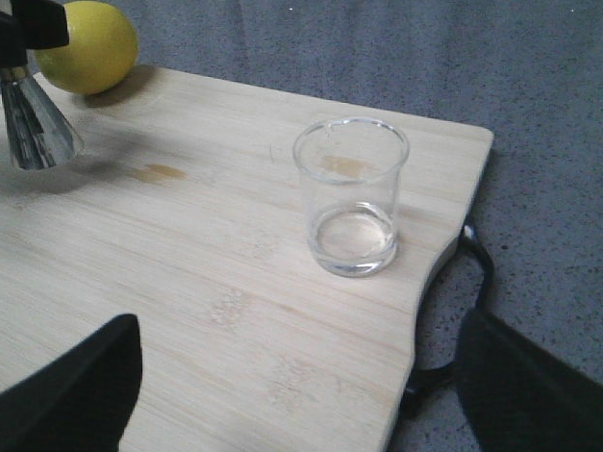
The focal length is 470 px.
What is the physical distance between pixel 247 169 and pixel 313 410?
0.16 meters

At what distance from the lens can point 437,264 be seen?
0.760 feet

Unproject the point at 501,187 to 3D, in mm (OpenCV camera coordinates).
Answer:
(122, -24, 286)

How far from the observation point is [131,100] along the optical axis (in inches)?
14.13

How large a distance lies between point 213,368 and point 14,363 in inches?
3.41

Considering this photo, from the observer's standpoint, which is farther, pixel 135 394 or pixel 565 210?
pixel 565 210

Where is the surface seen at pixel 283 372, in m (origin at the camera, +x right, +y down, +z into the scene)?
(-0.007, 0.059, 0.190)

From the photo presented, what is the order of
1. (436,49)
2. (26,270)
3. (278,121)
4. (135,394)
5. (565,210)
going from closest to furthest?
(135,394)
(26,270)
(565,210)
(278,121)
(436,49)

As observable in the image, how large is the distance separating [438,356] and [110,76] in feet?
0.98

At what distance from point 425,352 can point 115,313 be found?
14.1 centimetres

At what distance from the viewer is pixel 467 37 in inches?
17.31

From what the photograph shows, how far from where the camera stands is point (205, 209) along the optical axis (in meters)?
0.27

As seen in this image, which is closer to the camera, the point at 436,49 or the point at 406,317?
the point at 406,317

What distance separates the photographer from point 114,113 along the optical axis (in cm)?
34.8

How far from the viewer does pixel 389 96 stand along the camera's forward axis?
14.71 inches

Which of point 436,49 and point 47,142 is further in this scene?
point 436,49

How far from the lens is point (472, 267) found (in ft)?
0.80

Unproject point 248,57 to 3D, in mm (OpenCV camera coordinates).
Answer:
(-50, -159, 443)

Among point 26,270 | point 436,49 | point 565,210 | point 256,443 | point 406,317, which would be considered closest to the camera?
point 256,443

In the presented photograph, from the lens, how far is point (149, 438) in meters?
0.18

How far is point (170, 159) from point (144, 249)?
8.0 centimetres

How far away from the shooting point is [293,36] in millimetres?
470

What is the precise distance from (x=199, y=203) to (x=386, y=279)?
0.12m
